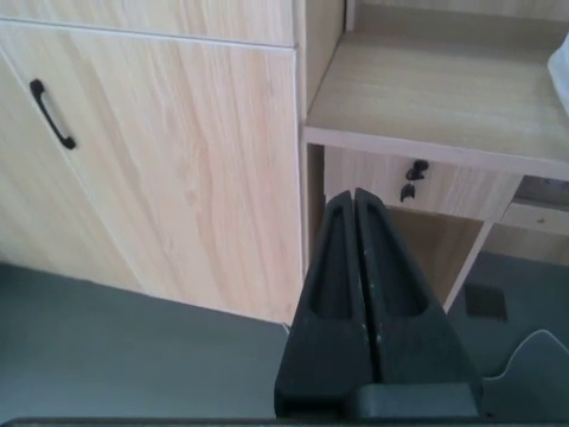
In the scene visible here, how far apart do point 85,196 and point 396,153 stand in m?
0.545

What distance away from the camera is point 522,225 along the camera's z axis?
52.5 centimetres

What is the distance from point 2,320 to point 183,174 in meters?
0.727

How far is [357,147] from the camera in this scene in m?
0.488

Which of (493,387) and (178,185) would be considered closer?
(178,185)

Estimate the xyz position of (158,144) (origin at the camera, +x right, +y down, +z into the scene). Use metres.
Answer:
(-0.177, -0.098, 0.580)

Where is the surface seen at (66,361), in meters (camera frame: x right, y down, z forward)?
(-0.488, 0.335, 0.933)

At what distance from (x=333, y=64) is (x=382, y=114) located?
0.454ft

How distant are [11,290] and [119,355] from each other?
1.185 ft

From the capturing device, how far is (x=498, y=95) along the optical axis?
1.717 ft

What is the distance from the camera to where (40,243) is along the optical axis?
3.014ft

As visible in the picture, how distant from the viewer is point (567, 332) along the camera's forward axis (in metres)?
0.899

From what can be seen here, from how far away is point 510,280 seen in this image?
3.249 feet

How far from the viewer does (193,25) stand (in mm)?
436

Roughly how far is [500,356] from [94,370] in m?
0.927

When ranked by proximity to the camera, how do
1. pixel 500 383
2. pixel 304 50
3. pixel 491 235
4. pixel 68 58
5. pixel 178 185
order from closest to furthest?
pixel 304 50
pixel 68 58
pixel 178 185
pixel 500 383
pixel 491 235

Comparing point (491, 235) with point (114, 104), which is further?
point (491, 235)

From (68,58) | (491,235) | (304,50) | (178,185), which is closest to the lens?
(304,50)

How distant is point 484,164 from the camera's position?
45.6 centimetres

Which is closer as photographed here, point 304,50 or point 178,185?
point 304,50

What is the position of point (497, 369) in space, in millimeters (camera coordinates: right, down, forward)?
(489, 357, 865)

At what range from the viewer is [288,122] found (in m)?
0.493

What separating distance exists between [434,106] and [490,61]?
0.164 meters
